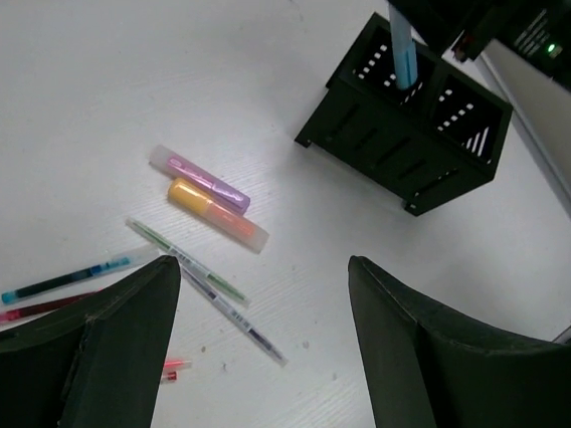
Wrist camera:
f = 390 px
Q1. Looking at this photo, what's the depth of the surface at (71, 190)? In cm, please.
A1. 39.0

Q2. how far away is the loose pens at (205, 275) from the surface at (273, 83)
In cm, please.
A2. 26.0

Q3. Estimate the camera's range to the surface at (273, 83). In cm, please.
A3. 50.4

